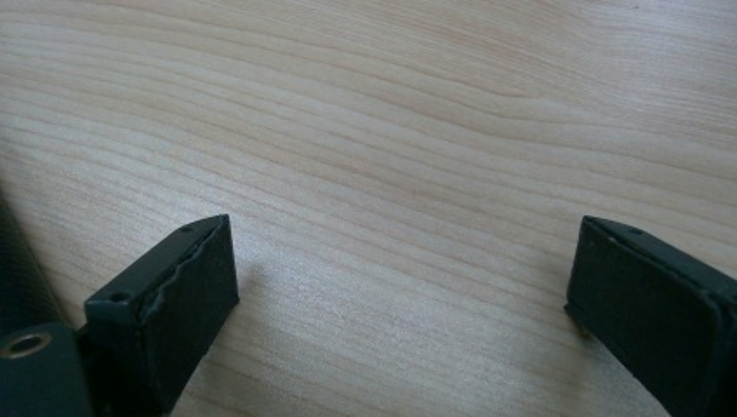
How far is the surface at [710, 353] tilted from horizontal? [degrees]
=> 83 deg.
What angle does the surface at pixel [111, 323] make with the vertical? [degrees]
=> 49 deg.
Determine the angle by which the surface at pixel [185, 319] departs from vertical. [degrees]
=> 4 deg.
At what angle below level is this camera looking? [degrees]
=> 62 deg.
